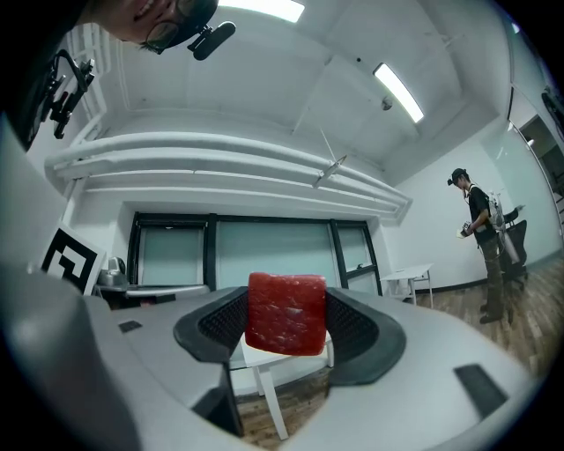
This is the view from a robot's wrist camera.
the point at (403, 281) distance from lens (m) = 1.9
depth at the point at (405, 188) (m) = 2.4
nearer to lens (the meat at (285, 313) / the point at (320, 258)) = meat at (285, 313)
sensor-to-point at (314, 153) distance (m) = 1.9
